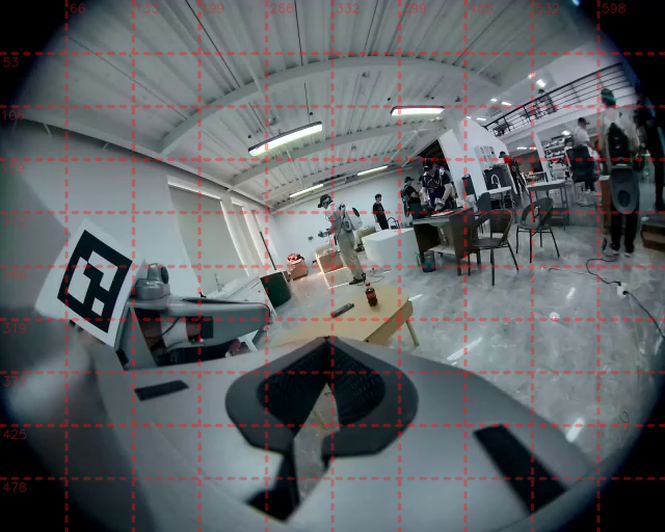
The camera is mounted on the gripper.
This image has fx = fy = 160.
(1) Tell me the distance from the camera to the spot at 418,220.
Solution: approx. 2.10 m
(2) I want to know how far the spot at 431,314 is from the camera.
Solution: approx. 1.28 m
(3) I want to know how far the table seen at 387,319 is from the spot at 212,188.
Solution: approx. 3.58 m
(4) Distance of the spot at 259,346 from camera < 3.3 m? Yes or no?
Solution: yes
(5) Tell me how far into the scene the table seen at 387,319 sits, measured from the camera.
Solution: approx. 0.81 m
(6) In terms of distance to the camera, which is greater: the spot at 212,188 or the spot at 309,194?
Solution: the spot at 309,194
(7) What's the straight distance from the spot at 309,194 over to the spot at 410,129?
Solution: approx. 3.55 m
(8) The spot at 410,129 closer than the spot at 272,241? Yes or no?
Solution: yes
